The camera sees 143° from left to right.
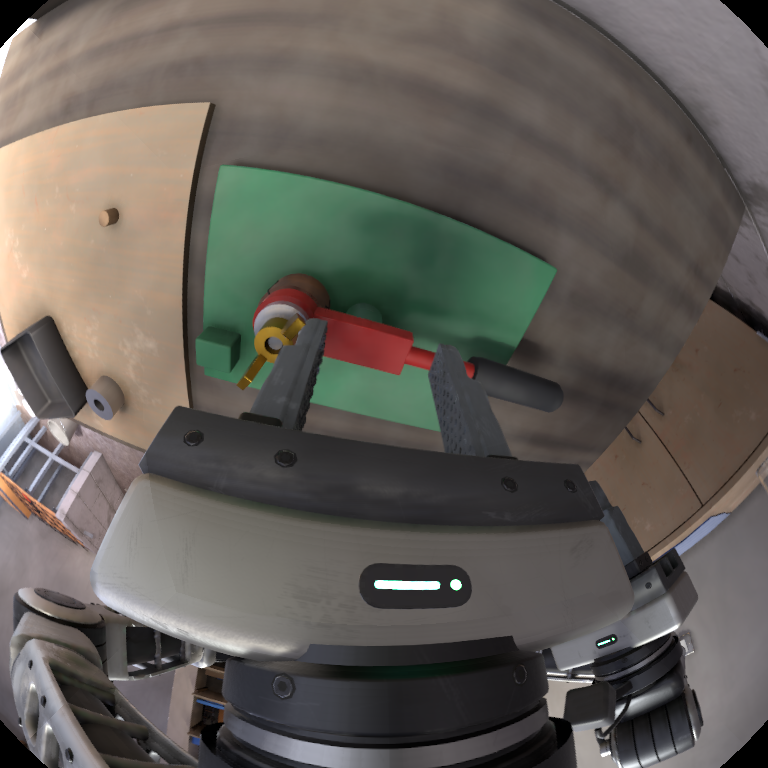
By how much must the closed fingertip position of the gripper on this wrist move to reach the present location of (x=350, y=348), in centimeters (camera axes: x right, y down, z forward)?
(-1.8, -0.3, 2.7)

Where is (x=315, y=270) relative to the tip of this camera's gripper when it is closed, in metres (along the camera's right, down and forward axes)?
(-0.043, -0.056, 0.036)

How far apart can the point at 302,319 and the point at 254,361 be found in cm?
3.8

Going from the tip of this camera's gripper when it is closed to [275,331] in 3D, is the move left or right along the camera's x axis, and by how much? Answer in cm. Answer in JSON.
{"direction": "left", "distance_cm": 5.3}

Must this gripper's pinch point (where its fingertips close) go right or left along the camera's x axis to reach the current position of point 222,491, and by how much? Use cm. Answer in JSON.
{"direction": "left", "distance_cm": 2.8}

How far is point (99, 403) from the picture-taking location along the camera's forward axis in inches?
9.53

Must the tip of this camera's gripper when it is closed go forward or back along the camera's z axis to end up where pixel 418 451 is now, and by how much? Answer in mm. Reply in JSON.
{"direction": "back", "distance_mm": 83}

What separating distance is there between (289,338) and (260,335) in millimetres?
25

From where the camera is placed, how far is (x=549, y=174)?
0.16 meters

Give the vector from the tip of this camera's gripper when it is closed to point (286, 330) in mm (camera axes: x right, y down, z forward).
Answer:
(-42, -7, -19)

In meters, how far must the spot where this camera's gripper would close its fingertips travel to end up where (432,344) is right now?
0.08

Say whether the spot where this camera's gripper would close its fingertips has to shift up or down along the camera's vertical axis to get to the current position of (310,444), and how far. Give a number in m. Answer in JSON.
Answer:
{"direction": "down", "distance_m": 0.030}

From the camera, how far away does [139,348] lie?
0.23 metres

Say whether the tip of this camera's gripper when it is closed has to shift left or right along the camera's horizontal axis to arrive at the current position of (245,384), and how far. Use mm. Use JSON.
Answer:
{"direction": "left", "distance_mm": 71}

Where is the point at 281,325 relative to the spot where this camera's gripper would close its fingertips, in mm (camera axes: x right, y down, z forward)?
(-51, -12, -2)

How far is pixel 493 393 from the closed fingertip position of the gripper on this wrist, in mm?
89

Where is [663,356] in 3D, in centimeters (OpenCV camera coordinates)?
(32.0, -3.2, 24.9)

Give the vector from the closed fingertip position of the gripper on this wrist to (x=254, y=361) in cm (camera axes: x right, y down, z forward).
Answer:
(-6.7, 0.6, 0.1)

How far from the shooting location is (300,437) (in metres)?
0.06
